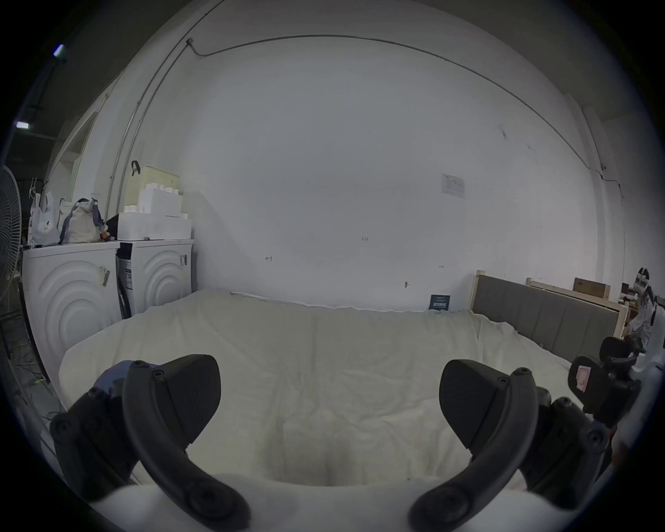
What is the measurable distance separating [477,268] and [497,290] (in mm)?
363

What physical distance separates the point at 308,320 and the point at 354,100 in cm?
163.4

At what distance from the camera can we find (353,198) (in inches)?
50.45

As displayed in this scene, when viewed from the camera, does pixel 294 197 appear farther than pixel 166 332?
Yes

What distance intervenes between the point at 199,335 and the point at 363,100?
6.054ft

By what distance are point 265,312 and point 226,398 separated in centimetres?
61.3

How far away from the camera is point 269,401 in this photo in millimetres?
395

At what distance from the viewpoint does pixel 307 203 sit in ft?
4.217

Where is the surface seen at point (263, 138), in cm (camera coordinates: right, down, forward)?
(-52.5, -97.5, 122.9)

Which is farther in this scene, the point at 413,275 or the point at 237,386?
the point at 413,275

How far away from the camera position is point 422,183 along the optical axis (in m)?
1.264

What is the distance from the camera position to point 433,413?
376 millimetres

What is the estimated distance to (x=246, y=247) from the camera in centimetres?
131.5

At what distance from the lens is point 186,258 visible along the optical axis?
113.5cm

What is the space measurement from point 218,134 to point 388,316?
1909mm

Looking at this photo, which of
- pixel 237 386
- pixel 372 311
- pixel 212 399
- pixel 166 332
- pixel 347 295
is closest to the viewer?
pixel 212 399

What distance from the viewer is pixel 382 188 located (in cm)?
127.2

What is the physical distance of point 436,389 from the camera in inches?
18.45

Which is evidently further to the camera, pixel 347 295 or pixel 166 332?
pixel 347 295

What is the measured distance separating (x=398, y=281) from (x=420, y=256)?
0.817 feet

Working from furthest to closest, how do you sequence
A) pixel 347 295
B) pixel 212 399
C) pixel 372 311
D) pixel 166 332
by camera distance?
pixel 347 295 → pixel 372 311 → pixel 166 332 → pixel 212 399

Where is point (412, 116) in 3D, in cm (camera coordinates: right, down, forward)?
(64.2, -122.0, 119.8)

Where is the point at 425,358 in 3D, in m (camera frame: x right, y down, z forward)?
(0.350, 0.350, 0.642)
